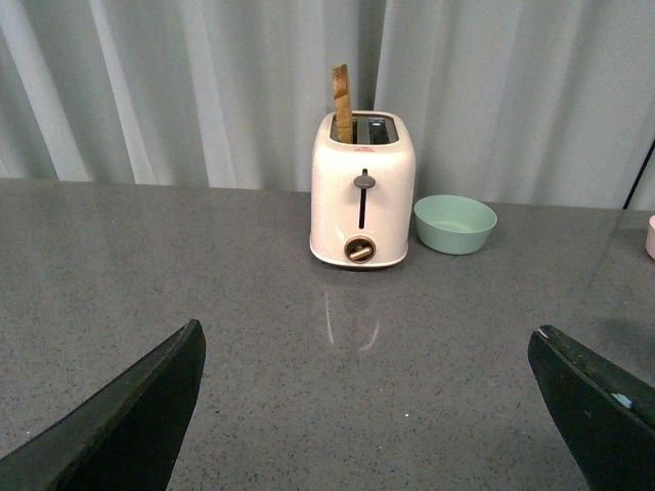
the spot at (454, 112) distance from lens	67.5 cm.
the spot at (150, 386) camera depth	7.5 cm.
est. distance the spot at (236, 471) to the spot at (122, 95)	63.2 cm.
